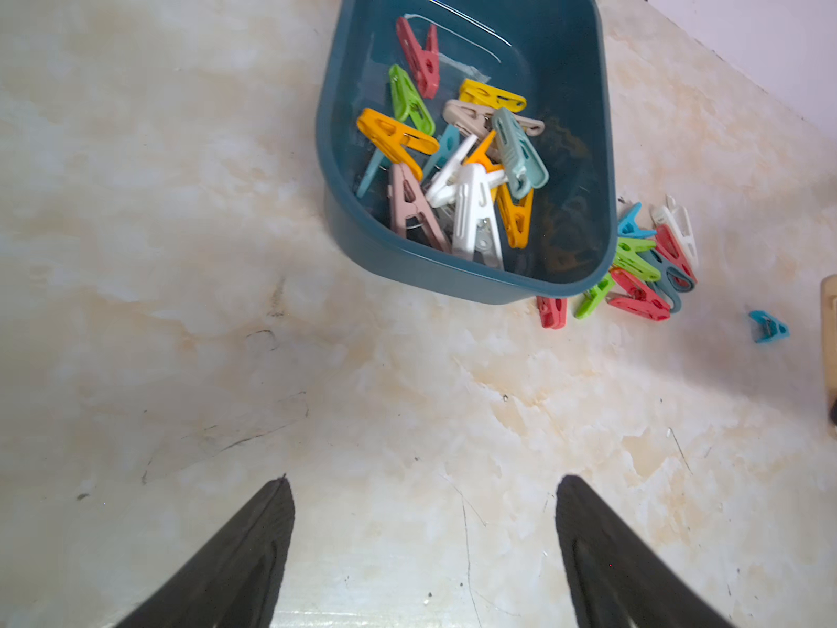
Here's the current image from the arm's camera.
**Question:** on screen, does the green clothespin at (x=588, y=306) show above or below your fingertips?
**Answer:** Above

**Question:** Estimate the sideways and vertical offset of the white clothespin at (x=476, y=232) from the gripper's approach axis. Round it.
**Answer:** Right by 3 cm, then up by 3 cm

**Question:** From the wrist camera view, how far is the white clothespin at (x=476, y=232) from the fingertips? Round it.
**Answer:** 14 cm

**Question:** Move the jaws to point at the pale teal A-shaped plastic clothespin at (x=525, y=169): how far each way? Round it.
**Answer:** Right by 7 cm, then up by 6 cm

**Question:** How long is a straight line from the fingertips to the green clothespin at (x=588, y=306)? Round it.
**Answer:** 20 cm

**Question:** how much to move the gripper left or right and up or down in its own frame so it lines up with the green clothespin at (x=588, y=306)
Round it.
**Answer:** Right by 12 cm, then down by 3 cm

